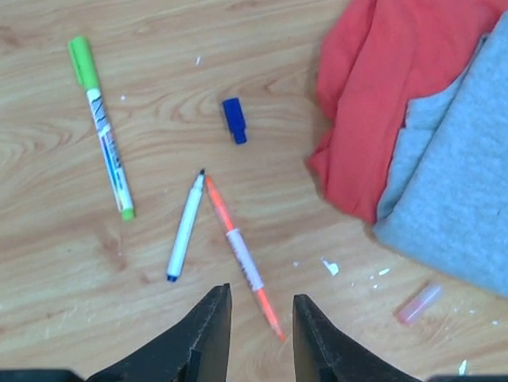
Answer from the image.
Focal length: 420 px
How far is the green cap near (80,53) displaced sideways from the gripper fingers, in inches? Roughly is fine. 5 to the left
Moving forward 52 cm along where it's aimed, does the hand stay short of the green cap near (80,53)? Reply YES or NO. NO.
